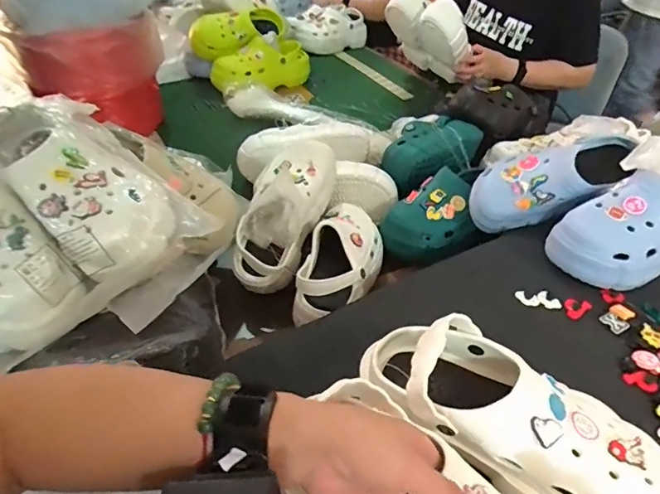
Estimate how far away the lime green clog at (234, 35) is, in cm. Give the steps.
Opposite edges: (191, 49), (282, 17)
Real span: about 25.5 cm
Span in the image = sqrt((282 - 191)^2 + (49 - 17)^2) = 96 px
Focal length: about 470 px
Distance from the camera = focal length * real span / span in the image = 470 * 25.5 / 96 = 124.8 cm
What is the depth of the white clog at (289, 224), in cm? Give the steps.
Opposite edges: (317, 141), (246, 289)
Real span: about 24.9 cm
Span in the image = sqrt((317 - 246)^2 + (289 - 141)^2) = 164 px
Distance from the camera = focal length * real span / span in the image = 470 * 24.9 / 164 = 71.4 cm
